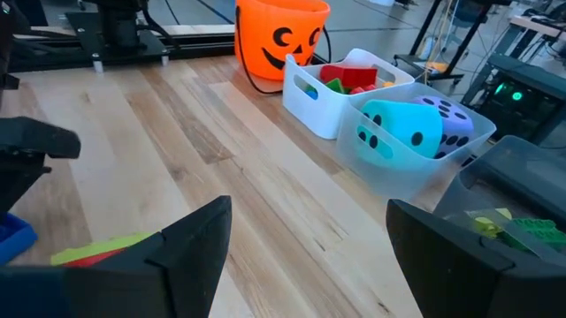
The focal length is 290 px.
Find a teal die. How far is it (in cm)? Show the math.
Pixel: (411, 120)
Opposite edges: (358, 126), (440, 138)
Span in the image = sqrt((440 - 358)**2 + (138 - 126)**2) = 83 px
Actual span ~ 10.1 cm
Depth = focal length * actual span / span in the image = 290 * 10.1 / 83 = 35.3 cm
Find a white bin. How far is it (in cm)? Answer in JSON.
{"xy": [317, 111], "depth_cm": 42.1}
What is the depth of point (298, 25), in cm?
47.2
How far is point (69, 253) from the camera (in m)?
0.21
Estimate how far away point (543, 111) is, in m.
2.14
